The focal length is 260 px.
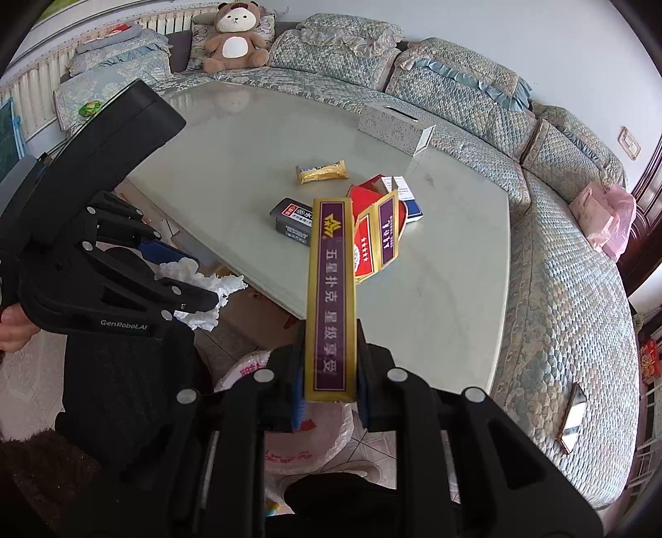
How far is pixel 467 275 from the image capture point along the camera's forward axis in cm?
38.9

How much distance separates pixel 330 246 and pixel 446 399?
0.08 m

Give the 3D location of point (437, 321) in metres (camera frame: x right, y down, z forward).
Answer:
(0.147, 0.078, 0.327)

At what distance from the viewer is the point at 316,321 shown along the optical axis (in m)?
0.09

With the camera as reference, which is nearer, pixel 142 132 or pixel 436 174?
pixel 142 132

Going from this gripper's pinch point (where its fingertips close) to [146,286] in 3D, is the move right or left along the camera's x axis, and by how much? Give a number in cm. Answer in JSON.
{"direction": "left", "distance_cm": 10.1}

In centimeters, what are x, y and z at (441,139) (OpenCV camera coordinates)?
(47.6, -54.9, 93.8)

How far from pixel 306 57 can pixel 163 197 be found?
1.63 m

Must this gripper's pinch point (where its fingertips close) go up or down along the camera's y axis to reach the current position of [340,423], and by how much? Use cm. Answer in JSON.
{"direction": "down", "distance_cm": 26.1}

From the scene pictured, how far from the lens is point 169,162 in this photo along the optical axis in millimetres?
455

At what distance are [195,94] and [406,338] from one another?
115.4cm

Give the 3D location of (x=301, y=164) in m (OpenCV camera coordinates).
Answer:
(-0.063, -0.212, 0.501)

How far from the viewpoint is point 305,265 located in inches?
13.72

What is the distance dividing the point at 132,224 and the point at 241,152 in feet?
1.41

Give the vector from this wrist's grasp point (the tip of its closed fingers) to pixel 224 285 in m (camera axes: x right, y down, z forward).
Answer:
(-0.093, -0.019, 0.076)

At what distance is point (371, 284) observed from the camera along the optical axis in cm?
34.7

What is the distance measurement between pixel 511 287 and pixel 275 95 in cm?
106.4

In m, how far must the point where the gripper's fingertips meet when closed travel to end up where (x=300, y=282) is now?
0.21

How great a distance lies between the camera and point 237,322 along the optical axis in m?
0.65

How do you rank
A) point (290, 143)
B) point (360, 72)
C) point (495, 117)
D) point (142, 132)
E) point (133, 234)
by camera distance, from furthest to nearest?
point (360, 72) → point (495, 117) → point (290, 143) → point (133, 234) → point (142, 132)

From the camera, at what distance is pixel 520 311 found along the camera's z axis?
53.5 centimetres

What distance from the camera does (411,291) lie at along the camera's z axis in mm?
351

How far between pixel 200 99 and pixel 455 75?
135.8 cm

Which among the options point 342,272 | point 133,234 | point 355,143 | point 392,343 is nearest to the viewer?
point 342,272

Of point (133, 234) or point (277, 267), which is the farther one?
point (277, 267)

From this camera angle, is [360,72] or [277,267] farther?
[360,72]

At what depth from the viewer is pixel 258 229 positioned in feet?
1.23
